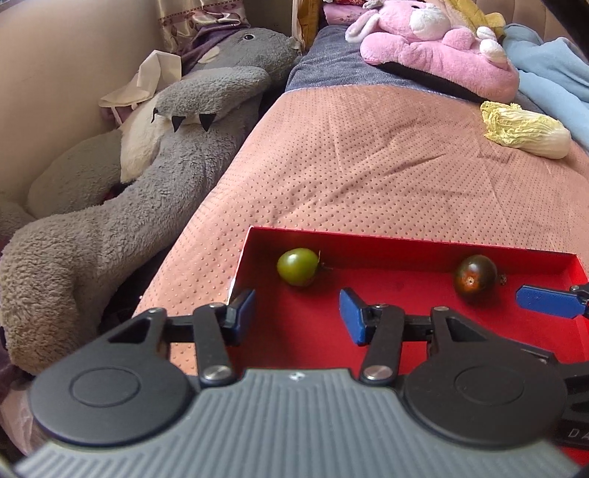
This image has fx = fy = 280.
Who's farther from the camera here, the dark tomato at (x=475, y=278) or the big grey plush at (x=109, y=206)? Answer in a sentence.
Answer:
Checking the dark tomato at (x=475, y=278) against the big grey plush at (x=109, y=206), the farther from the camera turns out to be the big grey plush.
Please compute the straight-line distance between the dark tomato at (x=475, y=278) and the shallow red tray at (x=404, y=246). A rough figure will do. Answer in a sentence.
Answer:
The actual distance between the dark tomato at (x=475, y=278) and the shallow red tray at (x=404, y=246) is close to 6 cm.
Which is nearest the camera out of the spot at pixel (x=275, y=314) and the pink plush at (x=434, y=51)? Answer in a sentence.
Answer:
Measured from the camera, the closer of the spot at pixel (x=275, y=314) and the pink plush at (x=434, y=51) is the spot at pixel (x=275, y=314).
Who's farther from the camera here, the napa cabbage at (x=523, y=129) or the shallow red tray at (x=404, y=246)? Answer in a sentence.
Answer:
In this photo, of the napa cabbage at (x=523, y=129) and the shallow red tray at (x=404, y=246), the more distant one is the napa cabbage.
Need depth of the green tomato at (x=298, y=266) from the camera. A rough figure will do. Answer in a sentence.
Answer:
The green tomato at (x=298, y=266) lies at roughly 18 cm from the camera.
